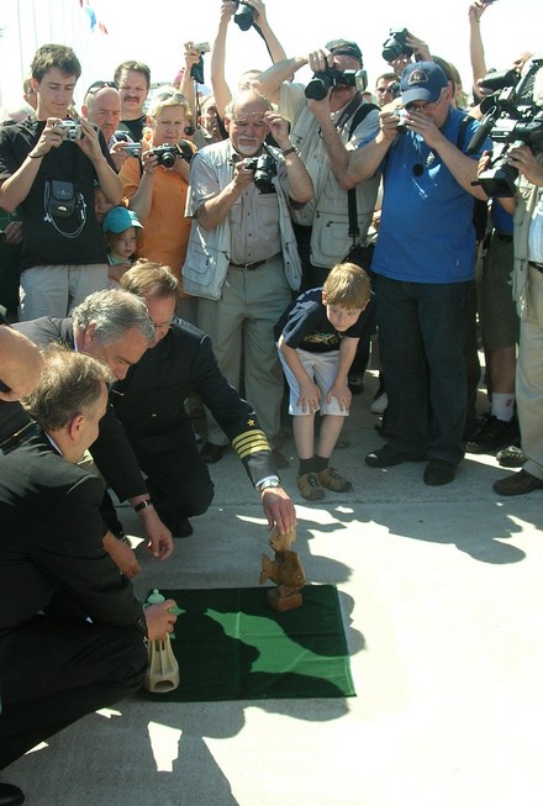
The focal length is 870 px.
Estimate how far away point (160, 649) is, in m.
2.801
